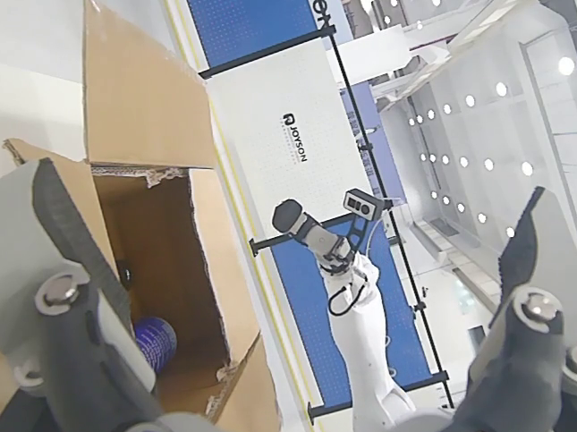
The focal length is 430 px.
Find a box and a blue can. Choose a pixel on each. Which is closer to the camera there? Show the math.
Box: pixel (156, 229), depth ~ 55.8 cm
Blue can: pixel (156, 341), depth ~ 47.4 cm
Compare the depths: 47.4 < 55.8
Closer to the camera: blue can
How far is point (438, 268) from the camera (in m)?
6.35
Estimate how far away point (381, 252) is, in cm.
328.8
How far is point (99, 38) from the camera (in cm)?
30.3
